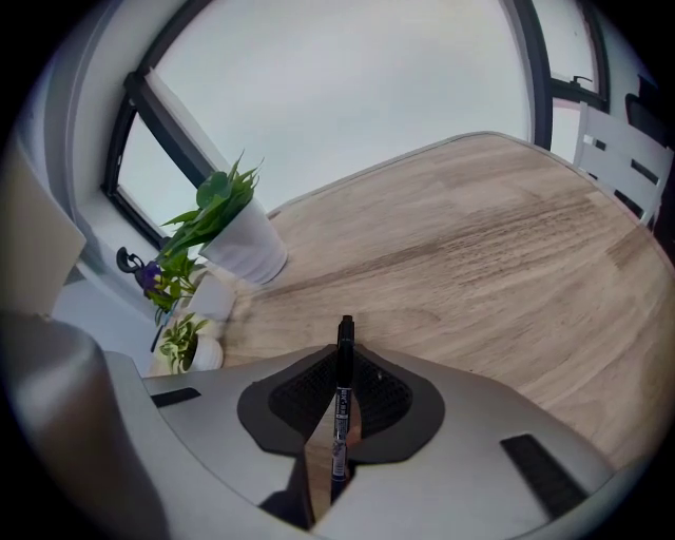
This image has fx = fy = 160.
1. Camera distance of pixel 431,162? [cm] Roughly is fine.
24 cm
2. What is the distance between the camera and pixel 354,122? [cm] Roughly is fine.
47 cm
3. Quick one: depth of pixel 457,353? [cm] Roughly is fine.
8 cm
4. Estimate the camera's range to pixel 384,184. [cm] Roughly is fine.
25 cm
5. how far is it pixel 457,353 to pixel 424,171
[cm] Roughly is fine.
27 cm
6. does the camera sit more than 20 cm from pixel 286,341
no
